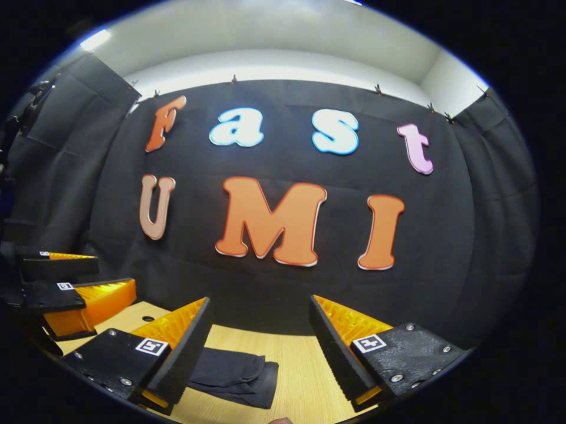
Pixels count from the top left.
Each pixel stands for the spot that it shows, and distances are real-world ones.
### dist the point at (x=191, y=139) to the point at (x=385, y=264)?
The distance of the point at (x=191, y=139) from the point at (x=385, y=264) is about 0.946 metres.

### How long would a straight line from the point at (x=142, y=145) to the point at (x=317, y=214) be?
The distance of the point at (x=142, y=145) from the point at (x=317, y=214) is about 0.900 metres.

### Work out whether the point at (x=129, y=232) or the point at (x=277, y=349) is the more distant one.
Comparing how far the point at (x=129, y=232) and the point at (x=277, y=349) are from the camera, the farther is the point at (x=129, y=232).

